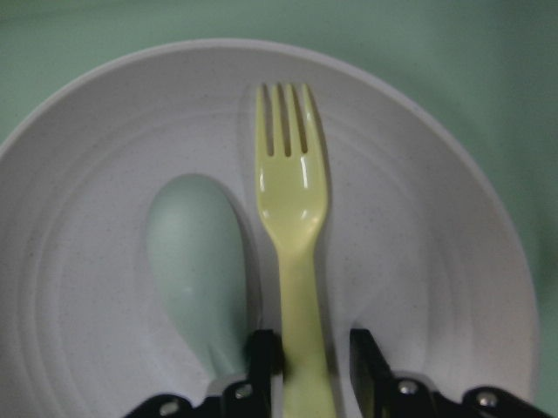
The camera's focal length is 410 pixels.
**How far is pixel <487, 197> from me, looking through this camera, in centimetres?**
12.0

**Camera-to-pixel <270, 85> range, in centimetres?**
13.5

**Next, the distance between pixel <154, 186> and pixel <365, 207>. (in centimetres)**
7.7

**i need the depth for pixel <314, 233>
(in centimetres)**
14.3

